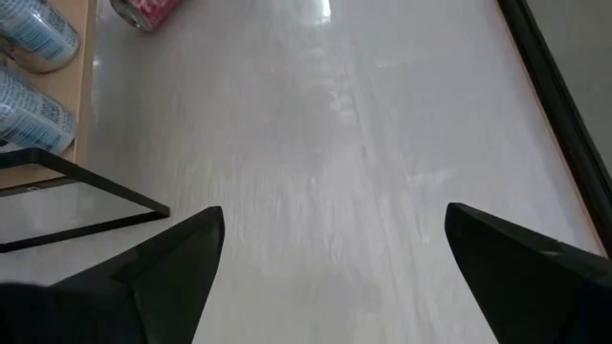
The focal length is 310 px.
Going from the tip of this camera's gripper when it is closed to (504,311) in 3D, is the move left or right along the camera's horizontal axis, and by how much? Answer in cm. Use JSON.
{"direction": "right", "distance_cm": 4.2}

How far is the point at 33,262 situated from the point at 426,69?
1.748ft

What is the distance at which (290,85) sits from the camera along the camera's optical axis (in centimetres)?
40.9

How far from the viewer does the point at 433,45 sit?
1.351 feet

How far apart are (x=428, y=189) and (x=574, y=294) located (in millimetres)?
297

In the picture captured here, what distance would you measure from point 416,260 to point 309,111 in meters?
0.215

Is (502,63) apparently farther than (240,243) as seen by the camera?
Yes

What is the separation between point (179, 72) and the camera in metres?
0.431

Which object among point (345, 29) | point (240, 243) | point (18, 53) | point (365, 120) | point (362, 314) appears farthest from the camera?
point (345, 29)

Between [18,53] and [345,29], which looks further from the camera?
[345,29]

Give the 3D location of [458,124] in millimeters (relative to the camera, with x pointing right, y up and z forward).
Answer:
(183, 58, 371)

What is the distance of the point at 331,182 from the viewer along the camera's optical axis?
0.359 m

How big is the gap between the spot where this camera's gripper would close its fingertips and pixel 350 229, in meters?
0.238

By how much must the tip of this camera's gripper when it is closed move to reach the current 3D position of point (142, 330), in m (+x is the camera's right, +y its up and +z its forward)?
(-0.043, -0.013, -0.049)

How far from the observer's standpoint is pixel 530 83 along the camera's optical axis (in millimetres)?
382

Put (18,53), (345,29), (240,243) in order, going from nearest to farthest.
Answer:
1. (18,53)
2. (240,243)
3. (345,29)

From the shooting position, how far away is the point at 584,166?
0.337 metres

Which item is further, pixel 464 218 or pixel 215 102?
pixel 215 102

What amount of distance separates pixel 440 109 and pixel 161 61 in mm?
387

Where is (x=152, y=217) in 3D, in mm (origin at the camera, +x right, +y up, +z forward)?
(-182, -53, 362)

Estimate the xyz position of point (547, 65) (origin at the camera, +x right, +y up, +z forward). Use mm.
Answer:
(300, 134, 380)

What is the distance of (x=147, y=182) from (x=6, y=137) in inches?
7.50

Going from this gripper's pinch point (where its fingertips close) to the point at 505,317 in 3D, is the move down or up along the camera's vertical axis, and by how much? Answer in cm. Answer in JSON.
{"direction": "down", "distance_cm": 2.0}

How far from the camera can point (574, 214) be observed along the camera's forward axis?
0.327m

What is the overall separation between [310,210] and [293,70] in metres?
0.194

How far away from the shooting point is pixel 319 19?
0.442 m

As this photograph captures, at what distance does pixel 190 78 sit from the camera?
1.395 feet
